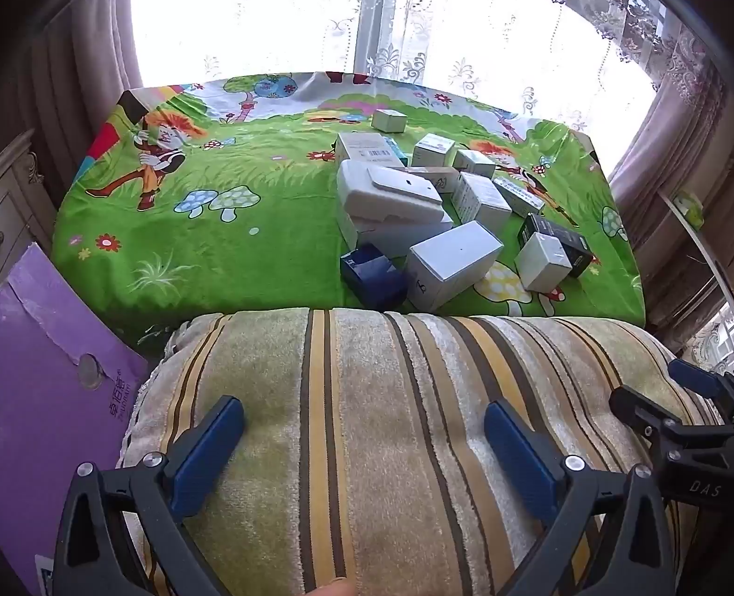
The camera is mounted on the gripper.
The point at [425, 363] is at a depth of 12.4 cm.
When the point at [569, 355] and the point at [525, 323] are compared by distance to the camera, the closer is the point at [569, 355].
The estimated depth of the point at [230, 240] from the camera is 24.0 cm.
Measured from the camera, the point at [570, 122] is 61.8 cm away.
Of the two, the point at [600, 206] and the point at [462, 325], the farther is the point at [600, 206].
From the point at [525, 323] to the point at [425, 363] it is 9.0 cm.
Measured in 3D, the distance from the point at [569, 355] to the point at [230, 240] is 27.8 cm.
